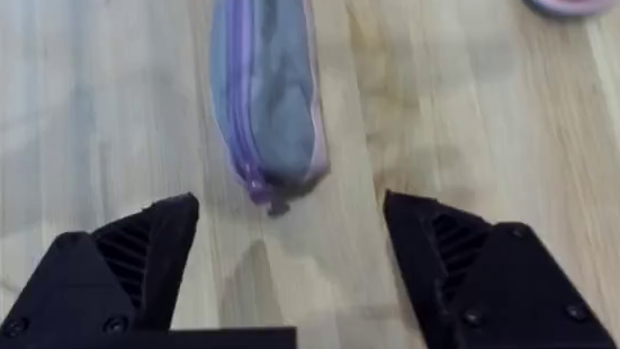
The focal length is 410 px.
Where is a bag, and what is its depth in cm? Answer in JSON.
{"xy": [264, 86], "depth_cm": 24.6}
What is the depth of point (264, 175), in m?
0.276
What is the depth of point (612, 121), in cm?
31.2
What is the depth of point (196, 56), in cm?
36.0
